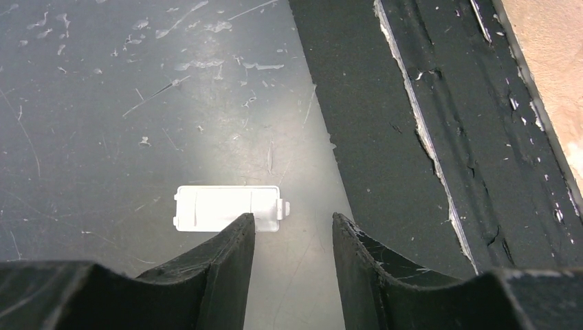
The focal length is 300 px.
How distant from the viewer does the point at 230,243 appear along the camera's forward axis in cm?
9.9

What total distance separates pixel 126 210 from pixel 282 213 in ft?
0.286

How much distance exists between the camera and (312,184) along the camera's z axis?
157 millimetres

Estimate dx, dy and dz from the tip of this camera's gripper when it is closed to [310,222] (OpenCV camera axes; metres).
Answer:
(0.009, 0.001, 0.007)

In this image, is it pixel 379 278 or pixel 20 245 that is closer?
pixel 379 278

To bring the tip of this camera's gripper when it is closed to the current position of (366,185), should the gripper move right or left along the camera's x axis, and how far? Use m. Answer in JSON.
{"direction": "right", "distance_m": 0.038}

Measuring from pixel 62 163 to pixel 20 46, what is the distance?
0.080 meters

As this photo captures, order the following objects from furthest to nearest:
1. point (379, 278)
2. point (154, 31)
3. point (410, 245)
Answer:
1. point (154, 31)
2. point (410, 245)
3. point (379, 278)

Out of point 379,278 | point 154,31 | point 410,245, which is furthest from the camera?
point 154,31

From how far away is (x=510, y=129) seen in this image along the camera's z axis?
6.09 inches

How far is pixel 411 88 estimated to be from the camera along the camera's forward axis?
0.159 m

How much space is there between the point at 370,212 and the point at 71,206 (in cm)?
16.6

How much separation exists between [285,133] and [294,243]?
5.8 cm

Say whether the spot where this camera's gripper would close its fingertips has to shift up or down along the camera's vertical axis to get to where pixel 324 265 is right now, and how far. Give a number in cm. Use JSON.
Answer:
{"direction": "down", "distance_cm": 2.3}

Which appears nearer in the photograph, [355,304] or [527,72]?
[355,304]

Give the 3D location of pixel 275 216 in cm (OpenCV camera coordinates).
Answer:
(-1.1, 2.5, 15.6)

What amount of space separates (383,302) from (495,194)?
0.406 feet

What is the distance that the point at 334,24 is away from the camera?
166mm

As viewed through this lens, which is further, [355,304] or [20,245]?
[20,245]

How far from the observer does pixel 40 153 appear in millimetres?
172

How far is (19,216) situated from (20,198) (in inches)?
0.42

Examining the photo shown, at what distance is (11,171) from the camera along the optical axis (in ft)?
0.565

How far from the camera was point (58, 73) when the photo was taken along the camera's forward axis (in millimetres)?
177

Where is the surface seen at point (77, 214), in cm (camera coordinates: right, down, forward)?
(-12.4, 2.6, 16.6)

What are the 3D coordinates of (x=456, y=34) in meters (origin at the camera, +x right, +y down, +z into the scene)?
(0.087, -0.074, 0.162)

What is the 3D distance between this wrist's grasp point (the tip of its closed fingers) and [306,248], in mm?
17

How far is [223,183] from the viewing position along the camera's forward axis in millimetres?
161
